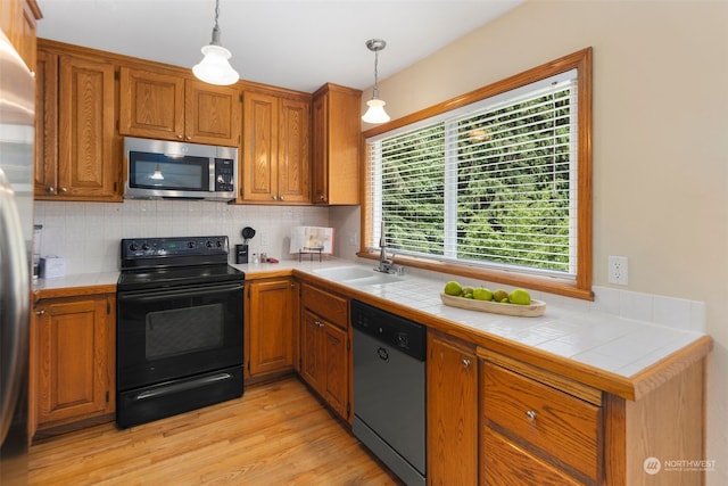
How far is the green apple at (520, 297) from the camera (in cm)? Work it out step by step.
Endpoints: (508, 297), (531, 297)
True span ≈ 9.7 cm
Apparent span = 531 − 508 = 23 px
Focal length ≈ 370 px
Distance = focal length × true span / apparent span = 370 × 9.7 / 23 = 156.0 cm
